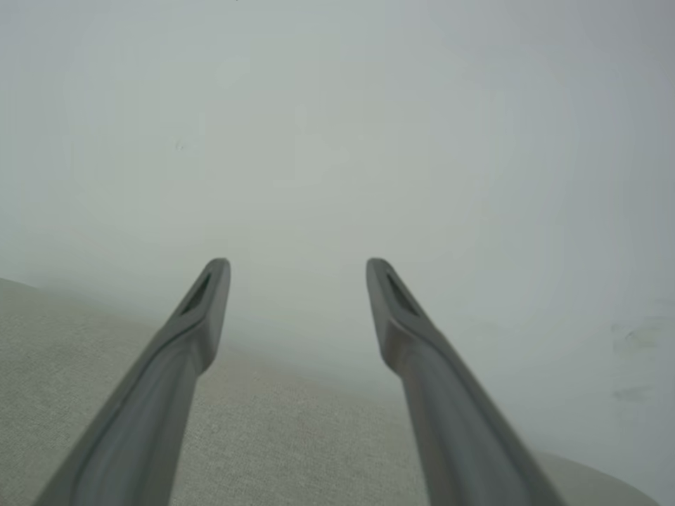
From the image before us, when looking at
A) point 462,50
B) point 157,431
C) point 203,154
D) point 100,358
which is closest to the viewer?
point 157,431

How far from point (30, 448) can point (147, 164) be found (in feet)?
1.586

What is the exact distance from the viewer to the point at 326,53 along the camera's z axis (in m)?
0.489

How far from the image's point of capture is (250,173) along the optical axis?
55.6 centimetres

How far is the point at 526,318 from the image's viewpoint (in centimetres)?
52.9

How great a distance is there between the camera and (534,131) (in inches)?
18.37

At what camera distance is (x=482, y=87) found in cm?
46.5

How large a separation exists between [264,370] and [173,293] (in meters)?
0.317

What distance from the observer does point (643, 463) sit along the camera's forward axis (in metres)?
0.546

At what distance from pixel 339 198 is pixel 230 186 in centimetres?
18.9

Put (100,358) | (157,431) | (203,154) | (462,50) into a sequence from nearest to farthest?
(157,431), (100,358), (462,50), (203,154)

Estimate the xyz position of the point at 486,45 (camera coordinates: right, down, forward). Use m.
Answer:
(0.188, -0.265, 0.452)

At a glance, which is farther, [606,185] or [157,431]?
[606,185]

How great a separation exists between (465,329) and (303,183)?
1.105 feet

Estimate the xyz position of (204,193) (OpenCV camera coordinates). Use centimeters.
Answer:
(-23.4, -10.6, 58.1)

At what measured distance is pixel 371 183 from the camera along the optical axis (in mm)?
523

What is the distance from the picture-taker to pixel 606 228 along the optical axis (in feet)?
1.573

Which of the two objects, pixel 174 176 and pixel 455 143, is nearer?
pixel 455 143

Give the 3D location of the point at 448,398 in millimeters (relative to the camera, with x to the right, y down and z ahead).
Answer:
(21, 28, 70)

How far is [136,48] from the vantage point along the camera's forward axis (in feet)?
1.778

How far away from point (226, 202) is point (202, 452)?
398 mm

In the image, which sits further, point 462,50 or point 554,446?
point 554,446

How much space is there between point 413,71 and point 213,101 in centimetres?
31.2
